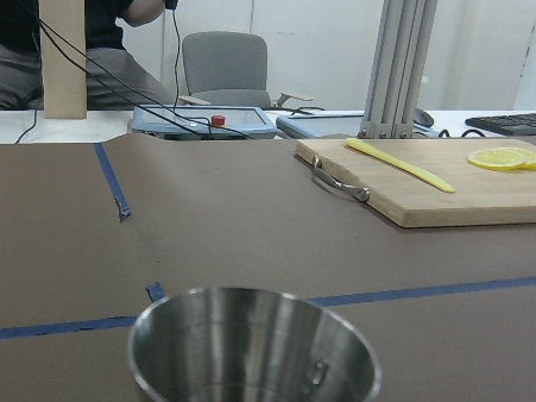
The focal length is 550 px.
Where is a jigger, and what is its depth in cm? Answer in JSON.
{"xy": [257, 381], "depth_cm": 13.0}
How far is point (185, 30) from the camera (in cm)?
254.1
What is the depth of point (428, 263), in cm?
41.9
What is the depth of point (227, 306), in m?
0.128
